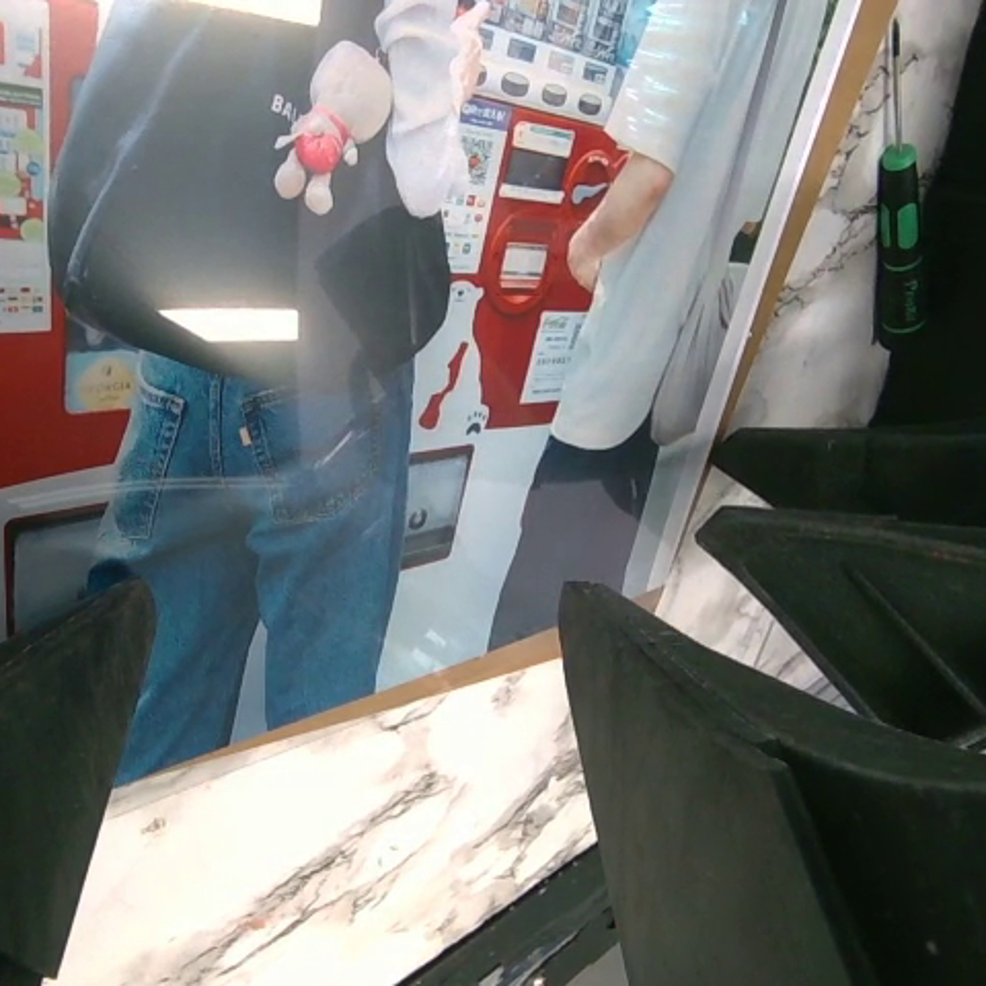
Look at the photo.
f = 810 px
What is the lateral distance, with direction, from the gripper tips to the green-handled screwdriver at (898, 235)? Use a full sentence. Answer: The horizontal offset in the image from the tool tip to the green-handled screwdriver at (898, 235) is 0.199 m to the right.
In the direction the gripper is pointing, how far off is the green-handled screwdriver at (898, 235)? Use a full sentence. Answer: The gripper's remaining advance to be level with the green-handled screwdriver at (898, 235) is 0.189 m.
